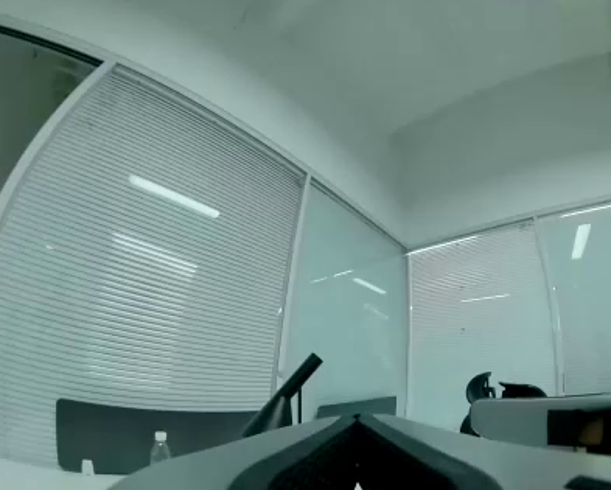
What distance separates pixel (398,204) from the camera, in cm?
219.2cm
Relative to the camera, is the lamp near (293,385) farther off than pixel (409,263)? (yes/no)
no
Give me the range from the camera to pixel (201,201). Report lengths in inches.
41.7in
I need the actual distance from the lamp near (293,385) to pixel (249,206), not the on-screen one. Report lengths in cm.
89.0cm
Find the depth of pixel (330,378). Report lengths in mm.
1144mm
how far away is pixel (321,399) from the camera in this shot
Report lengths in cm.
106.3cm
